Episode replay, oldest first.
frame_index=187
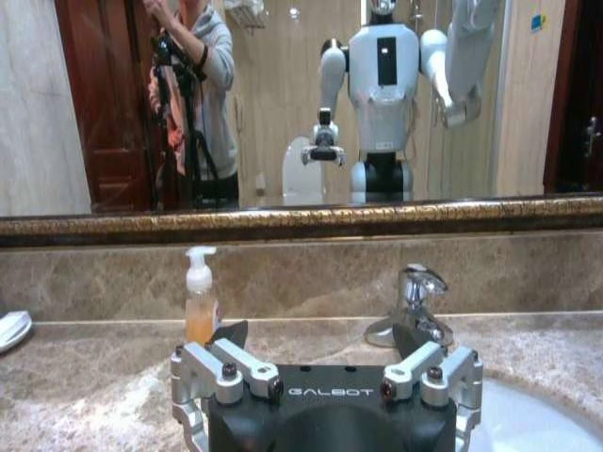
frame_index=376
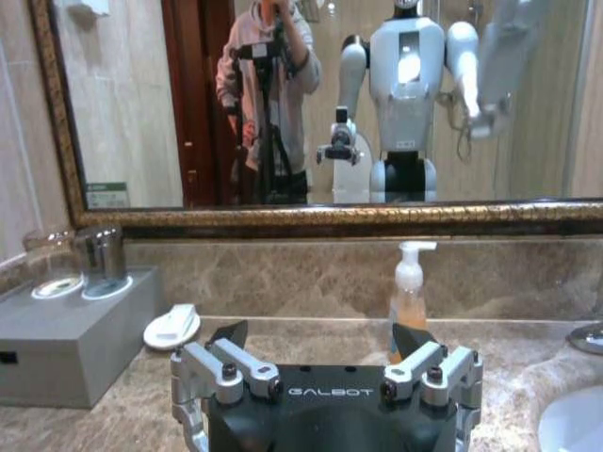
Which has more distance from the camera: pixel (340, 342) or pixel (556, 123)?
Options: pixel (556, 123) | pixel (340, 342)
pixel (556, 123)
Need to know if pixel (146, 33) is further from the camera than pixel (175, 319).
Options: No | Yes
Yes
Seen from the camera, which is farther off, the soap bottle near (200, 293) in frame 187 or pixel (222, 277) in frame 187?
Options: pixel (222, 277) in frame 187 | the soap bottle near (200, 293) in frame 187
pixel (222, 277) in frame 187
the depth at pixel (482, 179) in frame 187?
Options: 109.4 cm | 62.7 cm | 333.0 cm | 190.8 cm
190.8 cm
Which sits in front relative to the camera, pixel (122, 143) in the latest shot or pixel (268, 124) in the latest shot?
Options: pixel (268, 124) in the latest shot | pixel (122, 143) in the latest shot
pixel (122, 143) in the latest shot
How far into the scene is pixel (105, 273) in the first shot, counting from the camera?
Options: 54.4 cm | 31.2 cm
54.4 cm
